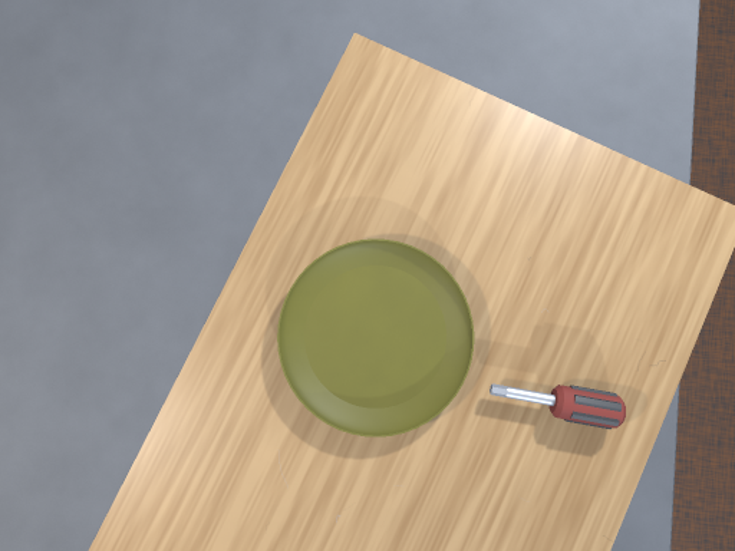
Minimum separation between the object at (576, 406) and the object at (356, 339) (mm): 18 millimetres
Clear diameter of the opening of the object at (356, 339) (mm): 131 millimetres
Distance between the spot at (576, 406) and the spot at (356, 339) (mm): 152 millimetres
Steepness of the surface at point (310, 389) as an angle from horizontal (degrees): 30°
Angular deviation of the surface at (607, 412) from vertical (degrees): 84°
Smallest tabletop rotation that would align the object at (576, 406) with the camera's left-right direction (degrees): 10°
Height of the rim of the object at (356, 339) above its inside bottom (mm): 11 millimetres
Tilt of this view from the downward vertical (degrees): 6°
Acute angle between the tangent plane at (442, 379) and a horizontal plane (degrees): 27°
